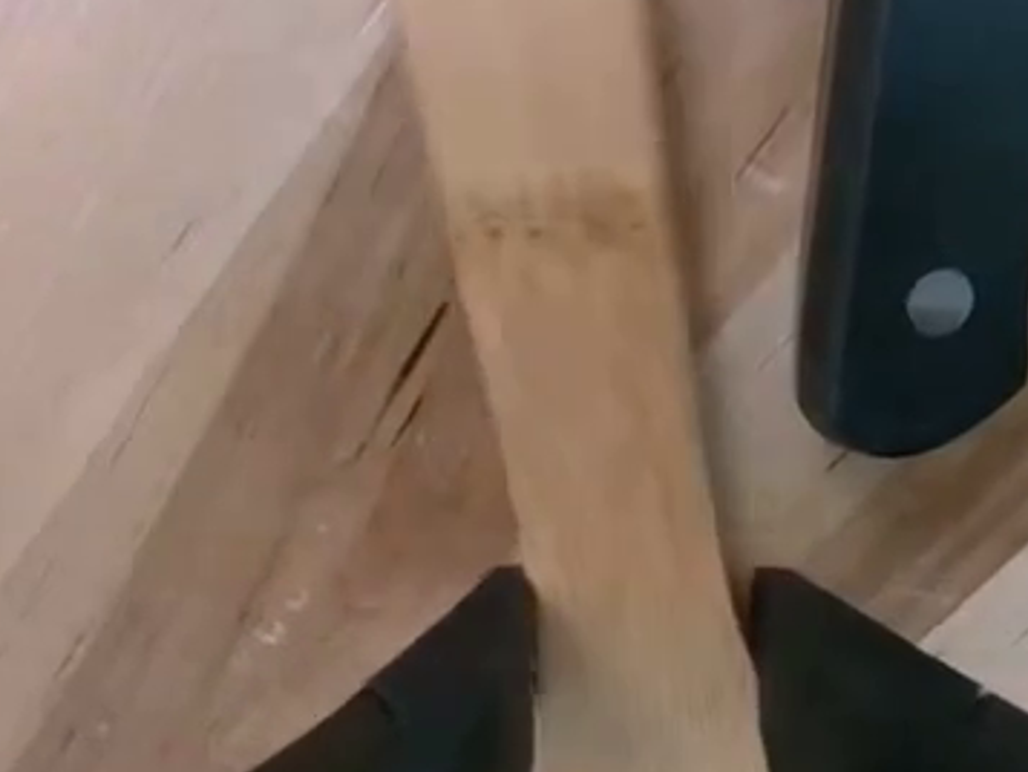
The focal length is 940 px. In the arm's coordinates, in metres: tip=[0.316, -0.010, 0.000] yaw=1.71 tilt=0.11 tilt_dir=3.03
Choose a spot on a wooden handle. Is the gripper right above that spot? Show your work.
Wooden handle: at (591, 427)
Where the gripper would land: (640, 621)
Offset right in the image ~ -0.006 m
Offset up in the image ~ 0.026 m
Image right, in the arm's axes = (cos(yaw), sin(yaw)) = (cos(1.71), sin(1.71)) = (-0.139, 0.990)
Image up, in the arm's axes = (-sin(yaw), cos(yaw)) = (-0.990, -0.139)
Move = offset right * image right + offset up * image up = -0.006 * (-0.139, 0.990) + 0.026 * (-0.990, -0.139) = (-0.025, -0.010) m
New position = tip + move = (0.316, -0.010) + (-0.025, -0.010) = (0.291, -0.020) m
Distance to move = sqrt((-0.025)**2 + (-0.010)**2) = 0.027 m
Lined up (within 0.02 m)? 0.027 >= 0.02, so no
